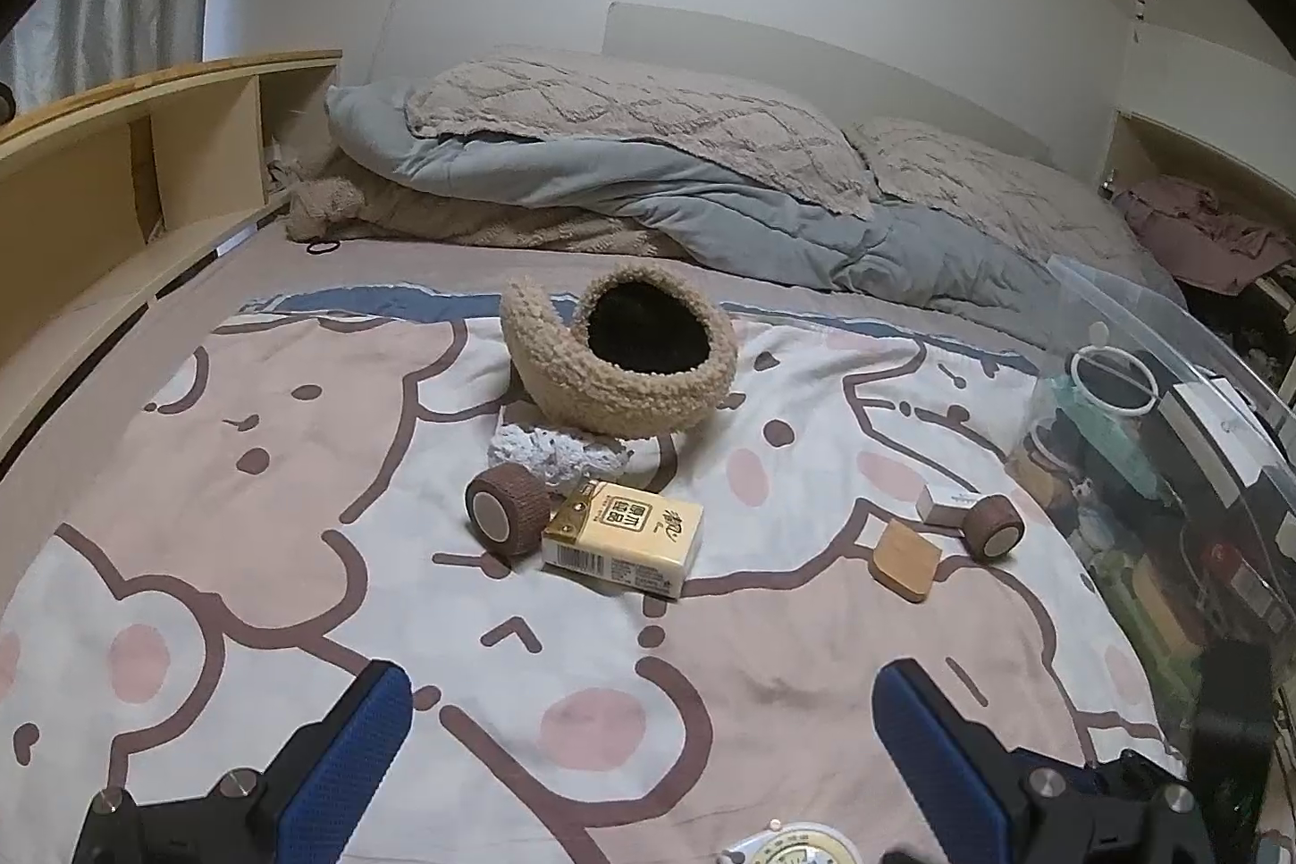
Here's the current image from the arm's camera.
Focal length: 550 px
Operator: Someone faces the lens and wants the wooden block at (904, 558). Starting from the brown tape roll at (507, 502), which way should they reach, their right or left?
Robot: Left.
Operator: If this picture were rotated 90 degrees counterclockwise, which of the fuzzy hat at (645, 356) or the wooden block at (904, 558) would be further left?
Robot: The fuzzy hat.
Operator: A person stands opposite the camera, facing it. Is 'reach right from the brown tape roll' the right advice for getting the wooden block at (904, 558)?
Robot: No.
